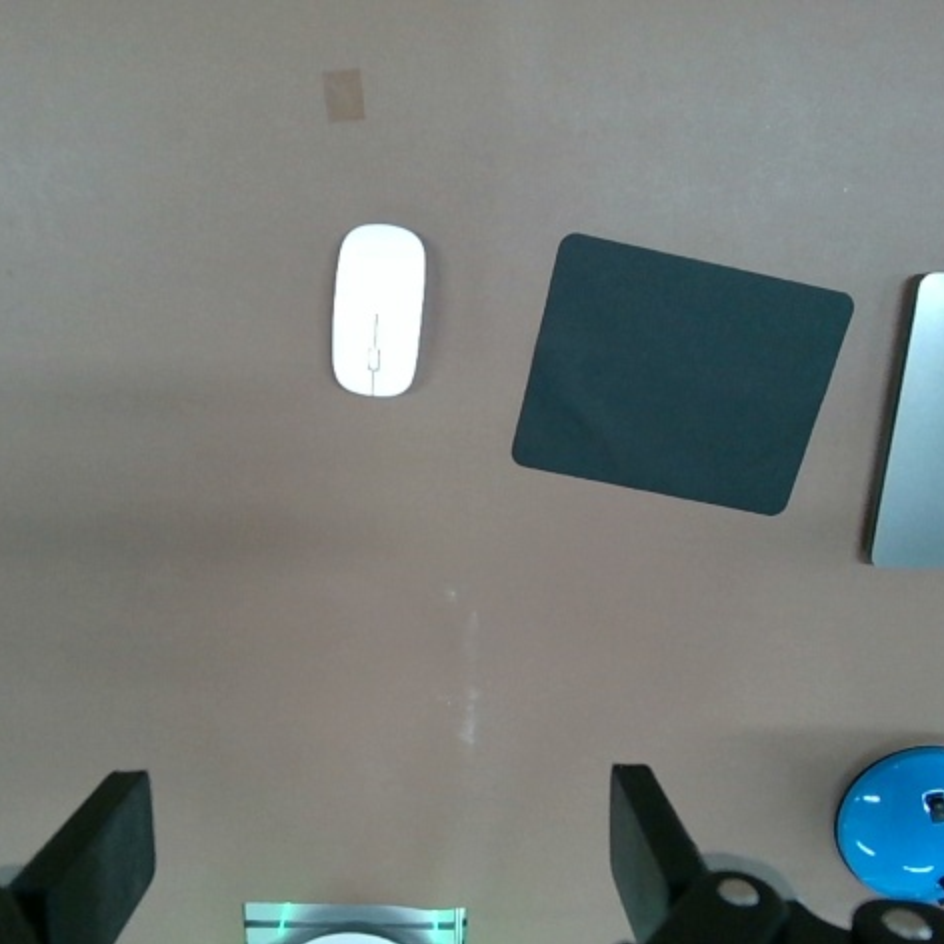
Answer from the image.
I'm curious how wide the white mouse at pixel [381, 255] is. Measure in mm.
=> That'd be about 58 mm.
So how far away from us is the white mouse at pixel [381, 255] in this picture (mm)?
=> The white mouse at pixel [381, 255] sits about 509 mm away.
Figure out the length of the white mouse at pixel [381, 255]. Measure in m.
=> Roughly 0.111 m at its longest.
